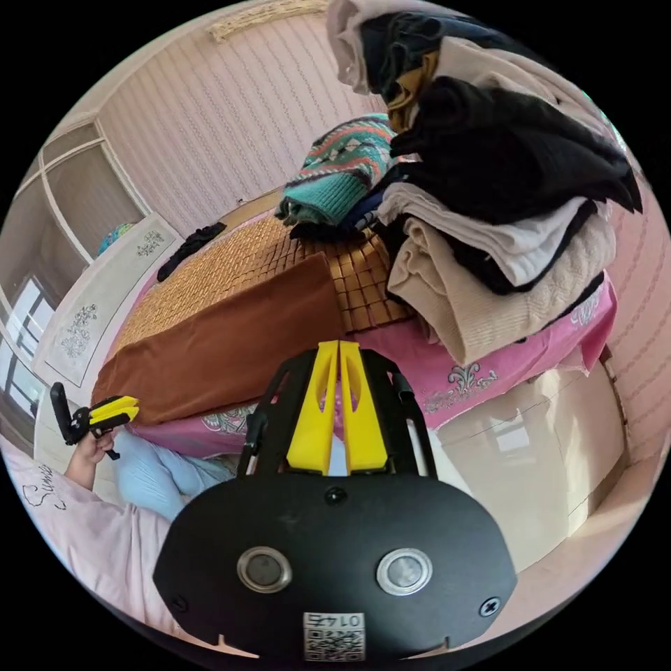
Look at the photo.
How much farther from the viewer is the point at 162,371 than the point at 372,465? Roughly 11.4 inches.
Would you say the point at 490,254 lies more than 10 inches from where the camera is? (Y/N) N.
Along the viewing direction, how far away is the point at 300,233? Roughly 17.4 inches.
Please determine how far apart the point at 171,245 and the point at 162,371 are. Roughly 79.7 inches.
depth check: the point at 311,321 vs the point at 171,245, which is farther The point at 171,245.
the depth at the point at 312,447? Roughly 2.4 inches.
